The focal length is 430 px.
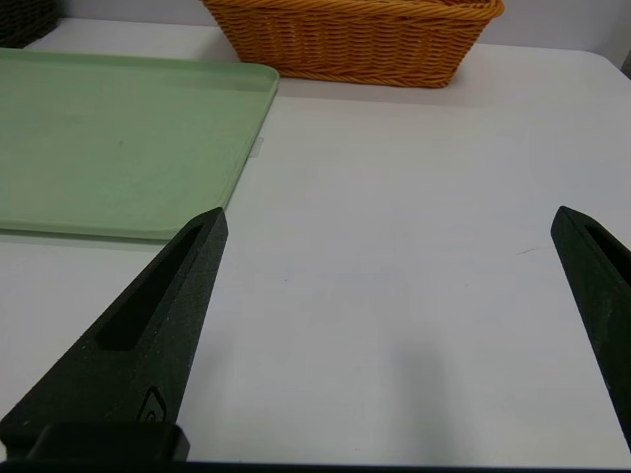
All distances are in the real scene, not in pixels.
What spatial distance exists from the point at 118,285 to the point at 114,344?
0.184 meters

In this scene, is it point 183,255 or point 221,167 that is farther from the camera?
point 221,167

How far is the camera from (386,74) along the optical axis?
441 millimetres

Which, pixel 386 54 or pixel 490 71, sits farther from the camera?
pixel 490 71

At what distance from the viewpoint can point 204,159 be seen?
34.2cm

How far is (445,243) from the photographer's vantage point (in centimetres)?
27.1

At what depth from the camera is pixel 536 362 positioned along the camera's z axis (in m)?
0.205

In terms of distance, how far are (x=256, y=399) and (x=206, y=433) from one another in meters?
0.025

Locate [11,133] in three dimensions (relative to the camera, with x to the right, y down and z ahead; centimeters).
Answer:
(-24.9, -8.5, 37.1)

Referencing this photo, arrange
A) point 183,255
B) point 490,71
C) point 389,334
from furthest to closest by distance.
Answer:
point 490,71 > point 389,334 > point 183,255

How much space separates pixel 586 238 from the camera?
96 mm

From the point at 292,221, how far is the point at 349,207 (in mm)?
41

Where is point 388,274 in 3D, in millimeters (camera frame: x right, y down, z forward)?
(44, 23, 251)

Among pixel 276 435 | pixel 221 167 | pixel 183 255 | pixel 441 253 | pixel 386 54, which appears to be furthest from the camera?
pixel 386 54

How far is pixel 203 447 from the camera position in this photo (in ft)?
0.594

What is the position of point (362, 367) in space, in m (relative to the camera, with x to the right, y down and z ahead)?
(0.023, 0.064, 0.206)

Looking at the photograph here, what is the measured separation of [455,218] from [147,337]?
24.8cm

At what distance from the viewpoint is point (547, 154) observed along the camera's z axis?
351 mm

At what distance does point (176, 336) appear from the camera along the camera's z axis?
8.8 cm

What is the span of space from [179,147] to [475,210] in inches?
9.33

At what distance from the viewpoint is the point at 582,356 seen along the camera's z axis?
207 mm

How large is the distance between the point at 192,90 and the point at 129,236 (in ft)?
0.708

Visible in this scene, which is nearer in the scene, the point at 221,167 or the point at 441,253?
the point at 441,253
